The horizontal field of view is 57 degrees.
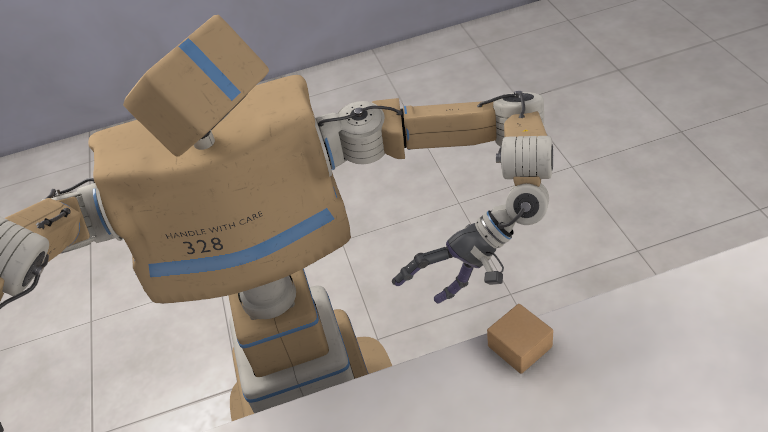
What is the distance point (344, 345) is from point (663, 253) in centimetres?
139.9

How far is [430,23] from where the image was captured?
12.194ft

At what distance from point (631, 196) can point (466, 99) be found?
0.934 meters

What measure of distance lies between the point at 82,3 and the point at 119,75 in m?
0.387

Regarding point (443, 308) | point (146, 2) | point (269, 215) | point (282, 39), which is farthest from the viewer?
point (282, 39)

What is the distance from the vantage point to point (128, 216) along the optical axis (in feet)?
4.075

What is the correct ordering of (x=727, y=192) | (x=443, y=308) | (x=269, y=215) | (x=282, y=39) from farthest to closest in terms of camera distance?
(x=282, y=39) → (x=727, y=192) → (x=443, y=308) → (x=269, y=215)

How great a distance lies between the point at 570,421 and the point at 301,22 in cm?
270.2

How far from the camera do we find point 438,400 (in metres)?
1.321

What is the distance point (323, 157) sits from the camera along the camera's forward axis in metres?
1.275

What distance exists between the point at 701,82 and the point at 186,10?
237.6 cm

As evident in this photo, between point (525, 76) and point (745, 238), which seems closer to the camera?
point (745, 238)

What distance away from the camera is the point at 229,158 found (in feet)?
4.000

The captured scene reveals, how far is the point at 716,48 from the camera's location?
10.911 ft

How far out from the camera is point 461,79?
11.245ft

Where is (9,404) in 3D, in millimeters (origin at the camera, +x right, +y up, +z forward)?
(-1314, -661, 2472)

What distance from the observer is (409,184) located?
2.968 meters

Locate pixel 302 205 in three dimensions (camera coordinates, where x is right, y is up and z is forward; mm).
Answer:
(-154, 20, 1334)

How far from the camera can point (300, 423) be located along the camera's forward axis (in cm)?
132.6

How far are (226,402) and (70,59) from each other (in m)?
1.874

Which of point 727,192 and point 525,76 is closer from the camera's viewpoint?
point 727,192

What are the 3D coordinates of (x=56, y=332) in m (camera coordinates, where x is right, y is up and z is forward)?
(-1.241, -0.441, 2.670)

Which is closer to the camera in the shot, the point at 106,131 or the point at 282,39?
the point at 106,131
